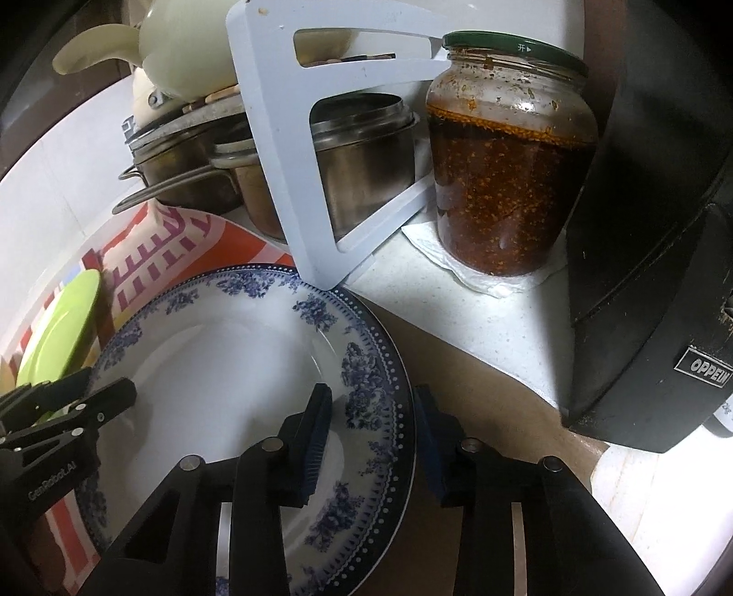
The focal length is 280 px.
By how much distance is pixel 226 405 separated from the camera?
117 mm

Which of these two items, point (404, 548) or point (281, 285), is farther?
point (281, 285)

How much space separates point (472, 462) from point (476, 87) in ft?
0.456

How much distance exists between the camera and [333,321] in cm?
13.5

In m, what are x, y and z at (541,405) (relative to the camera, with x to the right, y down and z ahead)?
(0.076, 0.040, 0.105)

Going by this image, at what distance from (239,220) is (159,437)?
0.192 metres

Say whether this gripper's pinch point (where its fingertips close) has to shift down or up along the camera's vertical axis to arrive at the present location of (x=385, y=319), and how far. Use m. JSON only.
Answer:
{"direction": "up", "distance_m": 0.034}

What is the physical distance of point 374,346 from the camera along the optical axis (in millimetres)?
121

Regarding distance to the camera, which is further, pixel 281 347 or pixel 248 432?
pixel 281 347

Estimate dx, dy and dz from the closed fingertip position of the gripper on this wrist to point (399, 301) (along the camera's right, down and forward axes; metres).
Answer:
(0.014, -0.044, 0.022)

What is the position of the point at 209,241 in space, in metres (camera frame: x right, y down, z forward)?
(-0.141, -0.065, 0.213)

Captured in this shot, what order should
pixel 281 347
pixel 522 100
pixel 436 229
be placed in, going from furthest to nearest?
1. pixel 436 229
2. pixel 281 347
3. pixel 522 100

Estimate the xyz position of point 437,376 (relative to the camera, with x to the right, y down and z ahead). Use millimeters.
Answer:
(30, 27, 121)

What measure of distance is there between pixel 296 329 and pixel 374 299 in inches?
1.79

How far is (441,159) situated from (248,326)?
5.28 inches

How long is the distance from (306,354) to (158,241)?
0.250 metres

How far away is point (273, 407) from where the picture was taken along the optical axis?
11.5 cm

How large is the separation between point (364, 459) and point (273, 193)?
106 millimetres

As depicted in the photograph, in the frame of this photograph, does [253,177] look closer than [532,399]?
No

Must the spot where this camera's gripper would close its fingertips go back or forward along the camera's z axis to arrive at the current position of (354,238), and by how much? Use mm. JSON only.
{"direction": "forward", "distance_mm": 22}

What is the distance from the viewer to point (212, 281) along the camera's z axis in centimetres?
16.1

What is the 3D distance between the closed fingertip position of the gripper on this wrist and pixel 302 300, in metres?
0.060

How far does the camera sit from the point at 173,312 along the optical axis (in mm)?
149

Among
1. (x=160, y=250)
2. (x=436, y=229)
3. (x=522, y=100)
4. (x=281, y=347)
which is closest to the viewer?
(x=522, y=100)

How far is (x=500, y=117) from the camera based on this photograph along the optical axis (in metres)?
0.084

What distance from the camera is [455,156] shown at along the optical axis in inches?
4.43

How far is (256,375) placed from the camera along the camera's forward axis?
0.126 meters
